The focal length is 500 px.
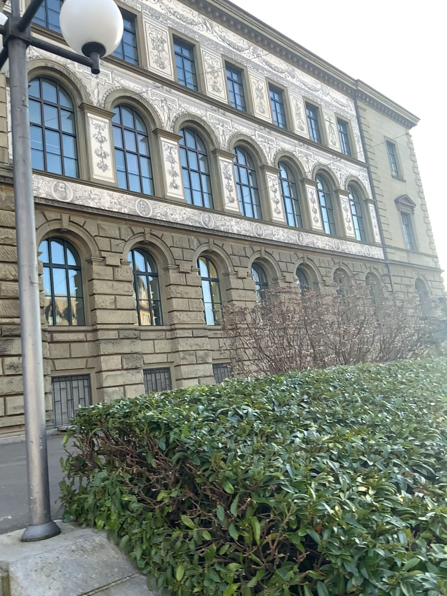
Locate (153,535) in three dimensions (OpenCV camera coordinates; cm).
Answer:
(-33, 117, 238)

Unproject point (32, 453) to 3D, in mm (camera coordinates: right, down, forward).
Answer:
(-1071, 916, 2797)

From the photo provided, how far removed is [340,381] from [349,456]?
3.52 feet

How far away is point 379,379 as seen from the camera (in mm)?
3492

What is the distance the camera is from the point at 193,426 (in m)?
2.42

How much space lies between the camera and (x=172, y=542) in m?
2.28

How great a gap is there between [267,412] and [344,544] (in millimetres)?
937

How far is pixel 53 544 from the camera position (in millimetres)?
2557

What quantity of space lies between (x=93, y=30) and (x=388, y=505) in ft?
12.2

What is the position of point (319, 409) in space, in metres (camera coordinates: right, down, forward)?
(0.54, 0.66, 2.77)

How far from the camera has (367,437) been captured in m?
2.52

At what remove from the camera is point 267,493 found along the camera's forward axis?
2086 mm

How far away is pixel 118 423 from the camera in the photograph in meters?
2.81

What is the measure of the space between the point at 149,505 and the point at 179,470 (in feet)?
0.89

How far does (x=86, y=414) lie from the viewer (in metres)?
3.14

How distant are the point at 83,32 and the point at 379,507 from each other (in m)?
3.72

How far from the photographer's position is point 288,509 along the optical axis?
1.95 meters
